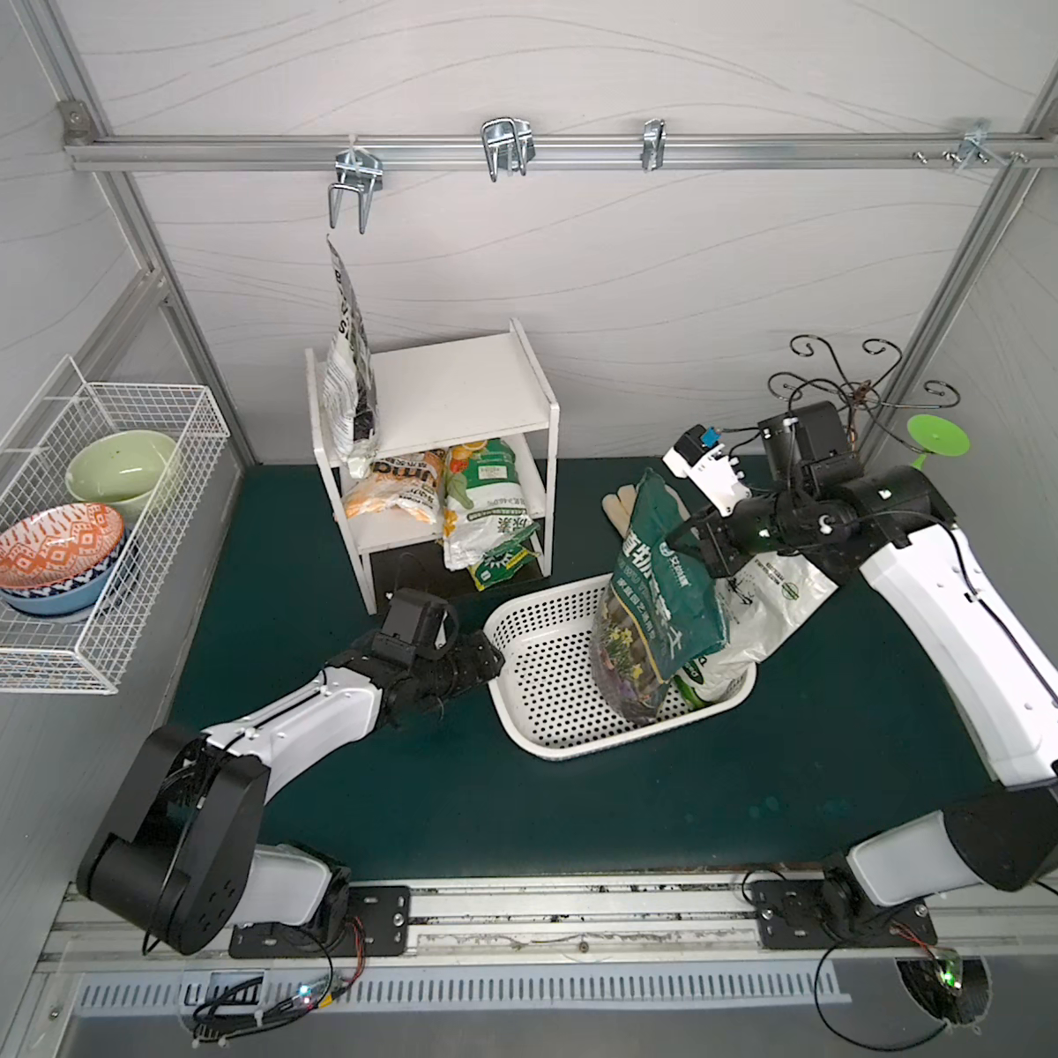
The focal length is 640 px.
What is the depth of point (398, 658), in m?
0.707
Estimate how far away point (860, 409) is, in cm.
87.6
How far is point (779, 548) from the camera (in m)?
0.617
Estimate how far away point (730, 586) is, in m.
0.861
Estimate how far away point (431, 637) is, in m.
0.731
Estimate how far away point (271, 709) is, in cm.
53.5
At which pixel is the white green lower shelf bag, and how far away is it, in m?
(486, 507), 0.893 m
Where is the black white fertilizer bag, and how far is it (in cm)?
(351, 416), 68.9 cm
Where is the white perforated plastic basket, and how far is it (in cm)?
(538, 654), 97.3 cm
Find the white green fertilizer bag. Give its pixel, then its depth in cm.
(761, 601), 82.2 cm
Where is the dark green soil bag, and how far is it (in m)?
(661, 611), 0.728 m
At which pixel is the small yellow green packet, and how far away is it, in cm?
(492, 569), 102.5 cm
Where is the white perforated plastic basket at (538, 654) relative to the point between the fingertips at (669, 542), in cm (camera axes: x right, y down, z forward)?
-14.9, 17.7, 23.2
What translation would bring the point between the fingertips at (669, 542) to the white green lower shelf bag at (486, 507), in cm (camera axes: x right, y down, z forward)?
-22.2, -4.3, 15.2
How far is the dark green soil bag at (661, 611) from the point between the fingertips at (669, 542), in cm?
7.9
